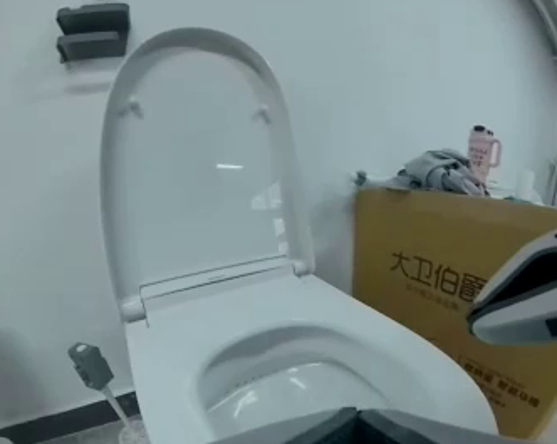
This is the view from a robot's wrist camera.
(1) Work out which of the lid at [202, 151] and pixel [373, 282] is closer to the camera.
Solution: Of the lid at [202, 151] and pixel [373, 282], the camera is closer to the lid at [202, 151].
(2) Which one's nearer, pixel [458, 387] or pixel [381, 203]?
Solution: Between pixel [458, 387] and pixel [381, 203], the one more in the foreground is pixel [458, 387].
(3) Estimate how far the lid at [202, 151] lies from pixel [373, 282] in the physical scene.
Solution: The direct distance between pixel [373, 282] and the lid at [202, 151] works out to 0.664 m.
